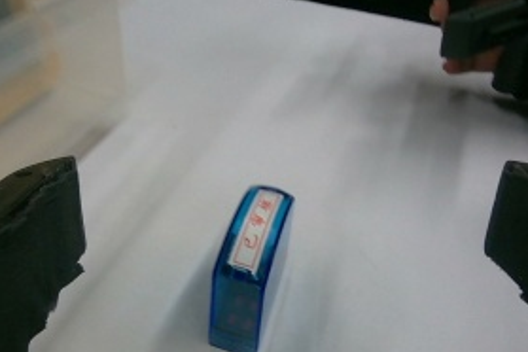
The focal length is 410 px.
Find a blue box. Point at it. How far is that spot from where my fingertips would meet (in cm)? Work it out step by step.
Where the fingertips would meet: at (281, 186), depth ≈ 11.4 cm
Blue box: at (246, 273), depth ≈ 14.0 cm
Ahead = object depth - fingertip depth = 14.0 - 11.4 = 2.6 cm
Right of the fingertips ≈ -0.9 cm
Down from the fingertips ≈ 3.1 cm
Total distance = √(ahead² + right² + down²) = √(2.6² + (-0.9)² + 3.1²) = 4.1 cm
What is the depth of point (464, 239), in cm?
22.7
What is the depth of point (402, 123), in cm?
30.4
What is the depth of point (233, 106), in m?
0.309
